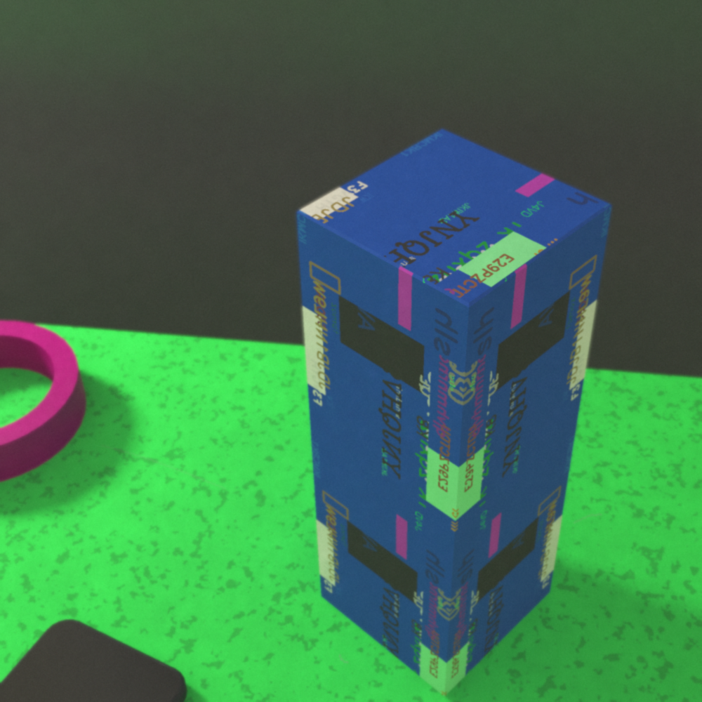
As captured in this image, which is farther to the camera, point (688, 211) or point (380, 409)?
point (688, 211)

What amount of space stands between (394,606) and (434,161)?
0.594 feet

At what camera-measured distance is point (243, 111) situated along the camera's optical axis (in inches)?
30.42

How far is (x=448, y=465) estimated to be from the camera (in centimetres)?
36.2

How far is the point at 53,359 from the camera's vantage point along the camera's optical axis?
0.58 meters

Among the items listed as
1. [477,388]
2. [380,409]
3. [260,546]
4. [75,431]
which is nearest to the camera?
[477,388]

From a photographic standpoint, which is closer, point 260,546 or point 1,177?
point 260,546

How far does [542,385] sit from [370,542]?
101 mm

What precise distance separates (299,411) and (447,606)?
0.19 meters

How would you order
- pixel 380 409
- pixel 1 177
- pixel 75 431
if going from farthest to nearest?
1. pixel 1 177
2. pixel 75 431
3. pixel 380 409

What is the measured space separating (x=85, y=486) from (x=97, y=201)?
359 mm

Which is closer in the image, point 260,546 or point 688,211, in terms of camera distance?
point 260,546

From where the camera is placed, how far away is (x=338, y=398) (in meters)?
0.39

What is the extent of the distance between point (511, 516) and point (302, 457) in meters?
0.17

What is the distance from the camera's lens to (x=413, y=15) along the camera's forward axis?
70.8 centimetres

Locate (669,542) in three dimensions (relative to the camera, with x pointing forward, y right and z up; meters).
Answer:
(0.507, 0.147, -0.089)

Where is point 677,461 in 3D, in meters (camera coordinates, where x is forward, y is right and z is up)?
(0.545, 0.162, -0.055)

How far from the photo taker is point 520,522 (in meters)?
0.42

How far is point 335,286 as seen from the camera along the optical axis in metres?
0.36

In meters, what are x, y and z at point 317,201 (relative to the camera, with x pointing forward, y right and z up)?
(0.357, -0.011, 0.049)

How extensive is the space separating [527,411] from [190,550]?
0.662 ft

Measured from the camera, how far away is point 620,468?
1.781 feet

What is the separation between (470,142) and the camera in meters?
0.38
